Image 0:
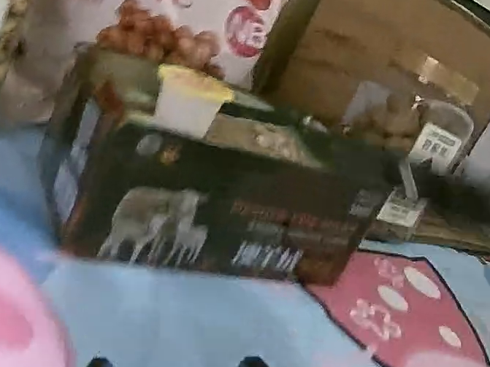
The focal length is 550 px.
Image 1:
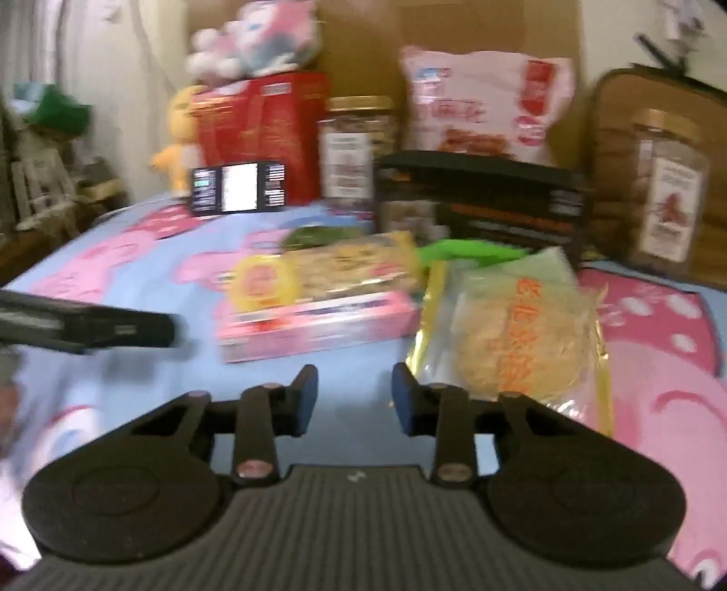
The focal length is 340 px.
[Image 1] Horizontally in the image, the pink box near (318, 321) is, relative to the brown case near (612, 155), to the left.
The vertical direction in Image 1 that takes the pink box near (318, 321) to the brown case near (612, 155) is up.
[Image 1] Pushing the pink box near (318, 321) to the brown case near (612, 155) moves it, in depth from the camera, farther
